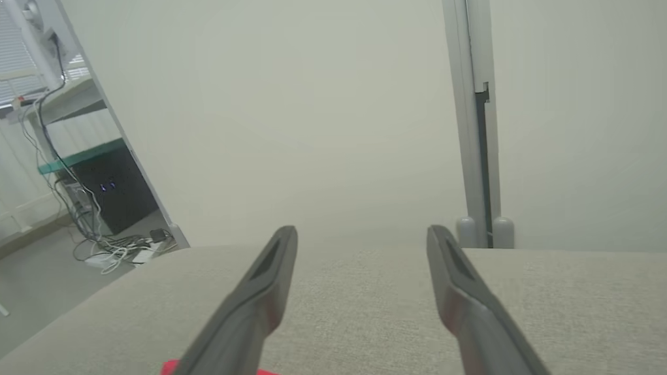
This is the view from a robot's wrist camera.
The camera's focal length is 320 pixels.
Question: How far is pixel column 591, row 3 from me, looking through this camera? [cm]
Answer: 42.9 centimetres

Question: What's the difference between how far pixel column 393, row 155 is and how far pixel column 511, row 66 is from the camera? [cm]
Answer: 15.8 centimetres

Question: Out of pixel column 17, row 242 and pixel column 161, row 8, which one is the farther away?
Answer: pixel column 17, row 242

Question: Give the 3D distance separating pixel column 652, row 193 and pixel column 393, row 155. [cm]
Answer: 44.3 centimetres

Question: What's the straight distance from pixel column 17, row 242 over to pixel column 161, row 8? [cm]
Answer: 234.5 centimetres

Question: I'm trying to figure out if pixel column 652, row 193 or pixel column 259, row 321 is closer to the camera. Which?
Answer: pixel column 259, row 321

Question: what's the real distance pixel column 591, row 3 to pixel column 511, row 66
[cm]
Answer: 12.6 centimetres

